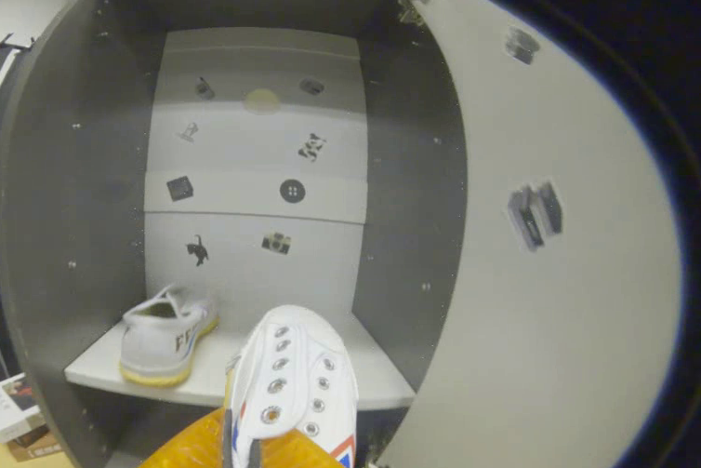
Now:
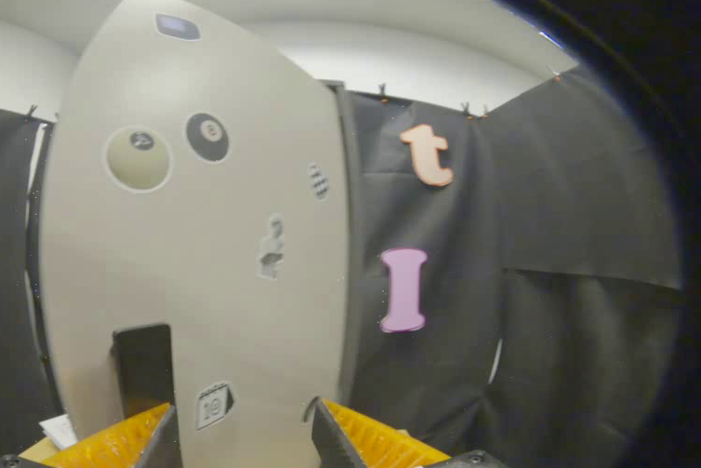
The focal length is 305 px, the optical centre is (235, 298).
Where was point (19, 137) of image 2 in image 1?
out of view
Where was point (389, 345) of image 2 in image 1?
hidden
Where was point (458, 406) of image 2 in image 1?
hidden
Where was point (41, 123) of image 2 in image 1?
[13, 48]
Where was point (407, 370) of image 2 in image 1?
hidden
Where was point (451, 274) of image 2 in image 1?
hidden
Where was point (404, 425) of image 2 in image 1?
hidden
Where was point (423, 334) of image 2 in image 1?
hidden
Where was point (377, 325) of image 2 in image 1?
hidden
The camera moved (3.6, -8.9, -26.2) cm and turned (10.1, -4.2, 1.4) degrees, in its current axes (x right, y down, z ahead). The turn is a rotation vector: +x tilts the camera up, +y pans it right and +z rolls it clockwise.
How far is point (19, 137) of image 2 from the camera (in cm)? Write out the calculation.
In image 1: out of view, so can't triangulate
Depth ≈ 89.4 cm
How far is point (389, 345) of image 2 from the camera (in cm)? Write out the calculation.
In image 1: hidden, so can't triangulate
Depth ≈ 97.0 cm
